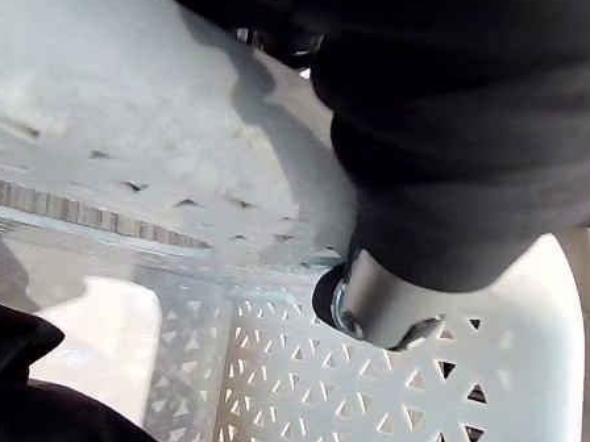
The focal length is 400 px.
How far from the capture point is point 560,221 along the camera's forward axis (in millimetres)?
65

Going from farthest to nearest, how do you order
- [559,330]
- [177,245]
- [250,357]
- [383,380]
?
[250,357]
[383,380]
[177,245]
[559,330]

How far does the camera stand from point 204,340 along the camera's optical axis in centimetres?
25.8

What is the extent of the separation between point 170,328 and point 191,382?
4.1 cm

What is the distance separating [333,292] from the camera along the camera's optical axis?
0.110 metres

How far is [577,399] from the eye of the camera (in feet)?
0.341

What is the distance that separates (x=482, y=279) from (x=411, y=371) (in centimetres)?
8.3

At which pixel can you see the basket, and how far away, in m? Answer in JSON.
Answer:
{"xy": [353, 411], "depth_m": 0.172}

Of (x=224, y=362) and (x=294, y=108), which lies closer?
(x=294, y=108)

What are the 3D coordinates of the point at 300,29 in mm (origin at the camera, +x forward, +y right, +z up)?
(72, 1, 35)

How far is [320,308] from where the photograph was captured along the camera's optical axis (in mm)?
122

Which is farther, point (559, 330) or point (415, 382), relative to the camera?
point (415, 382)

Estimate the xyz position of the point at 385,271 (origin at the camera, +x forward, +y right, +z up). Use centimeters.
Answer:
(7.9, 1.7, -1.0)

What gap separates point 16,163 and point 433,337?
127 millimetres

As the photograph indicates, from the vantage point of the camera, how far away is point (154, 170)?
66 mm

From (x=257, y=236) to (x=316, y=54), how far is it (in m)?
0.047

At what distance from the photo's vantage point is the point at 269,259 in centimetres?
11.6

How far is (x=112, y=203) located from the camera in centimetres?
7.9
